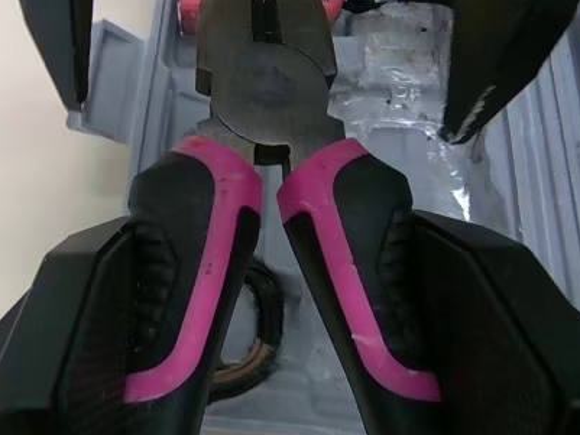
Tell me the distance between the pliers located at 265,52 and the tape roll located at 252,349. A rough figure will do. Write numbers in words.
Nine centimetres
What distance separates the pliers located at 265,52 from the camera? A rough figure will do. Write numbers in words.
Eleven centimetres
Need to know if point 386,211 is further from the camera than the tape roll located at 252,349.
No
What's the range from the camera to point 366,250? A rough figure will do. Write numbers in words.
Eight centimetres
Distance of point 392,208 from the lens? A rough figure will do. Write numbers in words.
Nine centimetres
